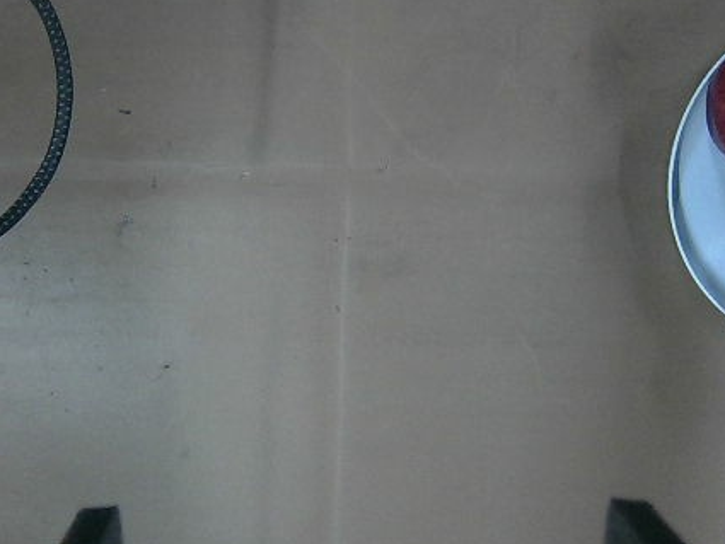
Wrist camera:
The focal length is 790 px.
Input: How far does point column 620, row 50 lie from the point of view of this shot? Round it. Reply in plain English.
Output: Somewhere near 42 centimeters.
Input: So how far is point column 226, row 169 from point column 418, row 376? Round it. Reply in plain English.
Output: I'd say 16 centimeters.
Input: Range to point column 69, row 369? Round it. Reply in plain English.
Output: 43 centimeters.
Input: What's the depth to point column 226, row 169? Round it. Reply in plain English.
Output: 42 centimeters from the camera.
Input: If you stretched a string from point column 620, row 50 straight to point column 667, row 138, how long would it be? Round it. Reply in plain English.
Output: 5 centimeters
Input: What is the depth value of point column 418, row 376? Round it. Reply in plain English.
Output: Looks like 45 centimeters.
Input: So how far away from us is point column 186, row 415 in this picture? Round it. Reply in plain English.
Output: Depth: 44 centimeters.
